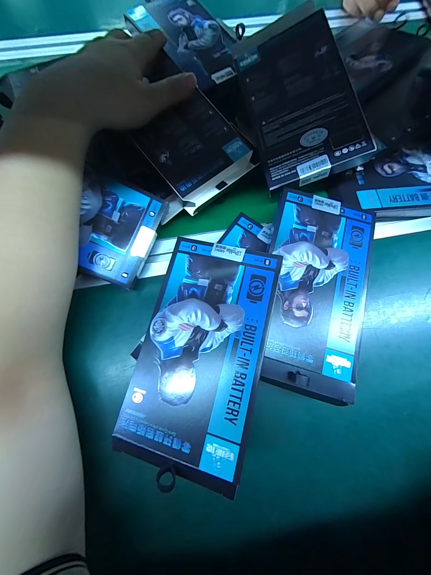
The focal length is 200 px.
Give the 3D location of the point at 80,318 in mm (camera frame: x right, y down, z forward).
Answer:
(-132, 30, 200)

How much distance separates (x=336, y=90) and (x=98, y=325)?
319 mm

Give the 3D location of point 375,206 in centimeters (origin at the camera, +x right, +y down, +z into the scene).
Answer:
(17.3, -8.7, 22.1)

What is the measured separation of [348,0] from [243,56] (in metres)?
0.27

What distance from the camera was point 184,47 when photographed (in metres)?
0.25

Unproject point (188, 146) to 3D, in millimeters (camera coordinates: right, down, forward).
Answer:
(-27, -143, 208)

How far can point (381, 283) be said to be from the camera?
21.9 centimetres

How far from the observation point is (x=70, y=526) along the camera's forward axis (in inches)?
6.95

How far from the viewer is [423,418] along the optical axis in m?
0.19

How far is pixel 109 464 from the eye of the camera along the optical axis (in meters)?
0.17

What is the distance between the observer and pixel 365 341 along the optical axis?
0.668ft

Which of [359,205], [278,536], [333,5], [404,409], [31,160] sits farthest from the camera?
[333,5]

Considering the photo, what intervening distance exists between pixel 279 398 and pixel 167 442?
106 millimetres

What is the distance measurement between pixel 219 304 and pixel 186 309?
0.03 metres

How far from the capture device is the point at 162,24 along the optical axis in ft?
0.85

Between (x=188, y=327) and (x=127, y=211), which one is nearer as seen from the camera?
(x=188, y=327)

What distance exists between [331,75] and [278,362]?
10.72 inches

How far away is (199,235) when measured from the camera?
0.23m

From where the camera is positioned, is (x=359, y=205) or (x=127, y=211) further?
(x=359, y=205)

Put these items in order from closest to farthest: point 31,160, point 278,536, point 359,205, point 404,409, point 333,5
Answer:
point 31,160
point 278,536
point 404,409
point 359,205
point 333,5

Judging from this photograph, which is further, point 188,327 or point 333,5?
point 333,5

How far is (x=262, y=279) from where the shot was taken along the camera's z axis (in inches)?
6.51

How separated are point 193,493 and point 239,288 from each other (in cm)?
17.9
